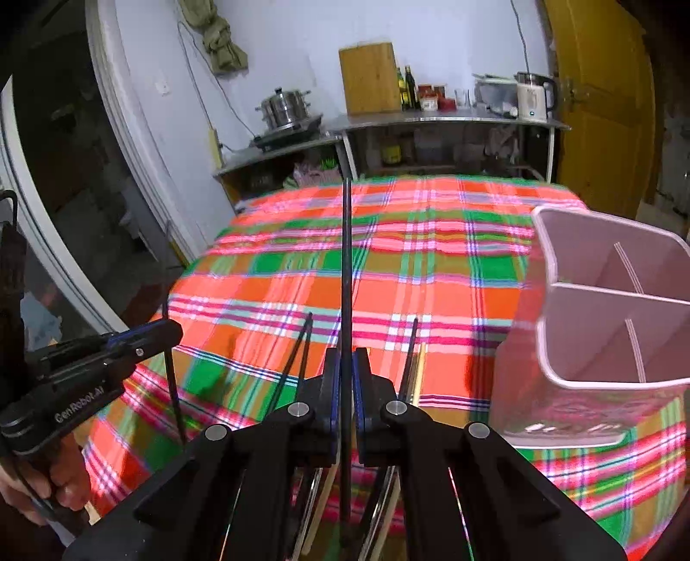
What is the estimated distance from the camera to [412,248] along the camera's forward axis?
1.046 feet

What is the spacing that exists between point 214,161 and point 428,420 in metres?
1.52

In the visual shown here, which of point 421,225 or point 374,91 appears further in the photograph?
point 374,91

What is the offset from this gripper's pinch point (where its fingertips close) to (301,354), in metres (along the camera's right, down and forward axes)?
(-0.041, 0.026, 0.125)

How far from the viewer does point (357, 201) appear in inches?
18.58

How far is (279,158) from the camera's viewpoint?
50.81 inches

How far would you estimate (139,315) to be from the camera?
158.6 cm

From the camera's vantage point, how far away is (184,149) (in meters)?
1.00

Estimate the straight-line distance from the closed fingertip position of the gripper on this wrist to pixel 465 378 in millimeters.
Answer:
126

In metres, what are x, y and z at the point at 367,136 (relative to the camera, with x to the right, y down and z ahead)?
(0.134, -0.826, 1.257)

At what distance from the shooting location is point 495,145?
1.12 meters

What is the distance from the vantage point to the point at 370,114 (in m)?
1.20

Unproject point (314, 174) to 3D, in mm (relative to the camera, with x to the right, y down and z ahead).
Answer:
(-132, -549, 1180)

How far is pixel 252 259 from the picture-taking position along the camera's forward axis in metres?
0.39

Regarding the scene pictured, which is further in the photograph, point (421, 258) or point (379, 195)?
point (379, 195)

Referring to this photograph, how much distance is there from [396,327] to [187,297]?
32.1 cm

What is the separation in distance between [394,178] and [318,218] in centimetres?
19.6

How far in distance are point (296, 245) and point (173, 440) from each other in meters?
0.31

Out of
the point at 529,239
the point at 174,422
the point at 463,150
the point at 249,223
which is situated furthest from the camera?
the point at 463,150

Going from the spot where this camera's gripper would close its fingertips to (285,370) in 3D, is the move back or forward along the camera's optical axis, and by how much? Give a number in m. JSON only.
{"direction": "forward", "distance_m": 0.113}

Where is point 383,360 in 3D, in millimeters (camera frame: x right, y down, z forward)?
(37, 63, 228)

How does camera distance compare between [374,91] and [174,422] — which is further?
[374,91]

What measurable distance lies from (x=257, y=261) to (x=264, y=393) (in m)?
0.21

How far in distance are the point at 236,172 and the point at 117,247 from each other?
2.04m

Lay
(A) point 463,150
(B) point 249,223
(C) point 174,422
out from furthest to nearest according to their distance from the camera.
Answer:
(A) point 463,150
(B) point 249,223
(C) point 174,422

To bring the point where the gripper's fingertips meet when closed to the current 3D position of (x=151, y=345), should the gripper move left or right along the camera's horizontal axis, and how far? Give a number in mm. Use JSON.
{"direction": "left", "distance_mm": 117}

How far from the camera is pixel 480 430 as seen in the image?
0.07m
